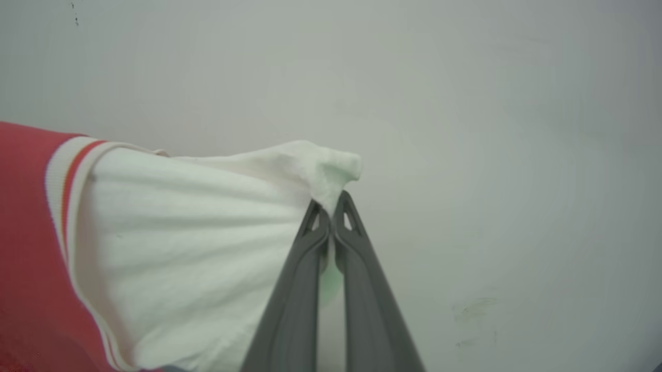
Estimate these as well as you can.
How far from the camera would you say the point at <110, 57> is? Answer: 345 mm, roughly.
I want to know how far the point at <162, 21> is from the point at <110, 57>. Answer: I get 90 mm.
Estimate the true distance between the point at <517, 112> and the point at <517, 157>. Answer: I get 65 mm.
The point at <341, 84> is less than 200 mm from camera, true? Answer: Nope.
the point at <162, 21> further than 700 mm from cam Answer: Nope.
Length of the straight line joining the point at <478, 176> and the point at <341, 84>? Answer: They're about 247 mm apart.
